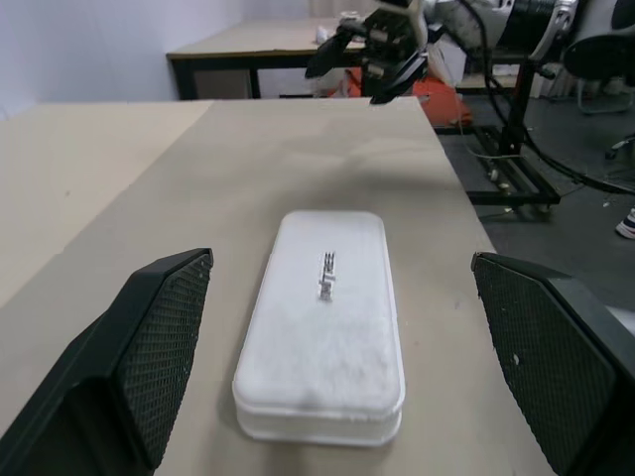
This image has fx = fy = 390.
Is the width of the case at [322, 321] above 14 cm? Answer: nope
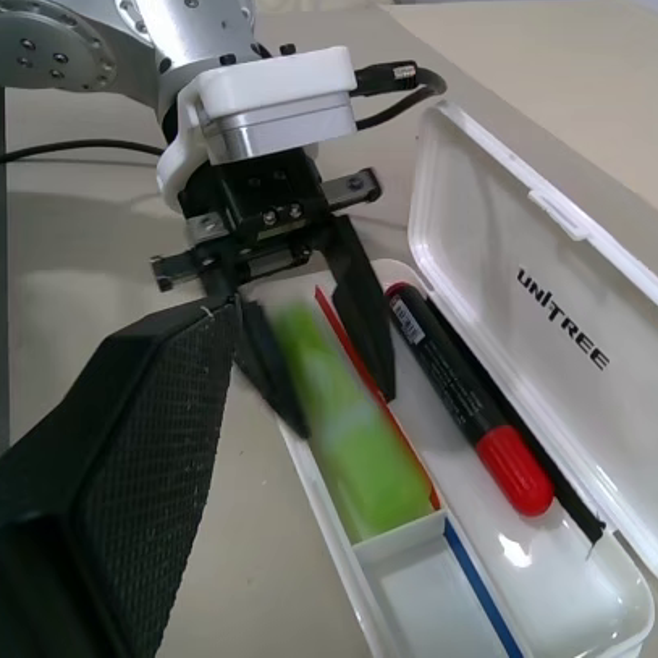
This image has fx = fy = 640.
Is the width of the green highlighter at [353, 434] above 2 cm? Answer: yep
